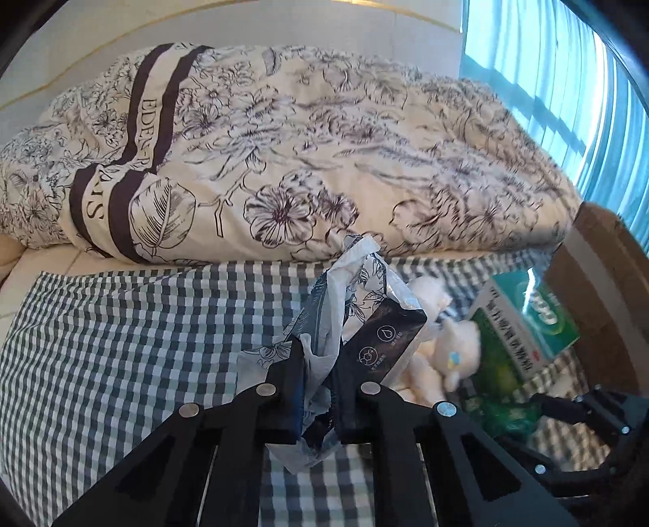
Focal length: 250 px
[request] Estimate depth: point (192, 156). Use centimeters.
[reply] 32.1 cm
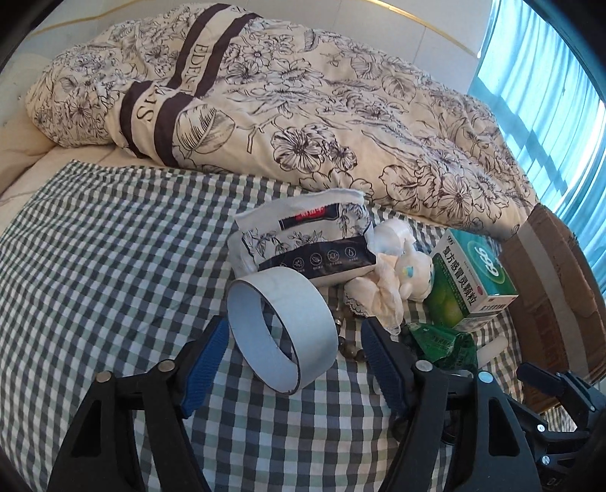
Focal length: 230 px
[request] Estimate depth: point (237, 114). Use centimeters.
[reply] 28.4 cm
